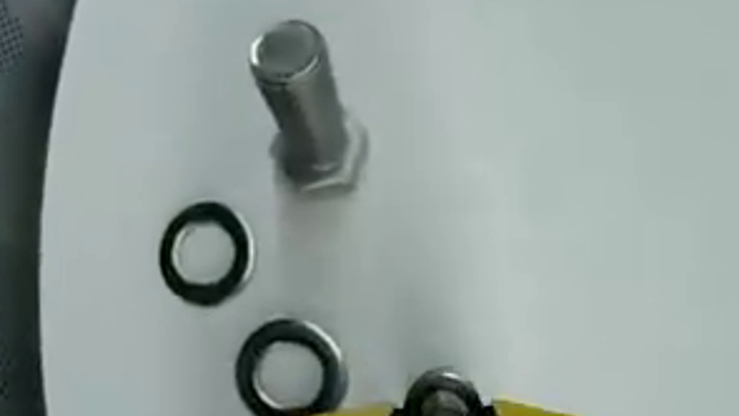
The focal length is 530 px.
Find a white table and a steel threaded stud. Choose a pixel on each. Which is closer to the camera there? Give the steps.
White table: pixel (660, 73), depth ≈ 20.3 cm
Steel threaded stud: pixel (301, 104), depth ≈ 13.2 cm
Depths: 13.2 < 20.3
Closer: steel threaded stud
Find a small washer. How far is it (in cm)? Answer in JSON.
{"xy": [442, 407], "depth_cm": 12.4}
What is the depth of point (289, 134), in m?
0.149
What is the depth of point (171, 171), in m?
0.184
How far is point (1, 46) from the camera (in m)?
0.188
